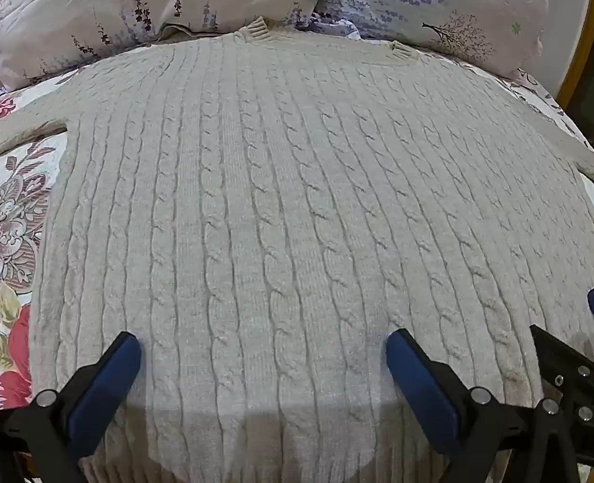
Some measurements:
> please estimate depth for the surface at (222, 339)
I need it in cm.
It's about 10.5 cm away.
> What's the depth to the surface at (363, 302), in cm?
Somewhere near 11.7 cm.
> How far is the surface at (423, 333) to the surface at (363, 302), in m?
Around 0.024 m, point to point.
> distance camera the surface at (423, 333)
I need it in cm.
The surface at (423, 333) sits about 11.1 cm away.
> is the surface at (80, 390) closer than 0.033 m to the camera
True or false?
False
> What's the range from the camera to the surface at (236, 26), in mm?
About 333 mm from the camera.
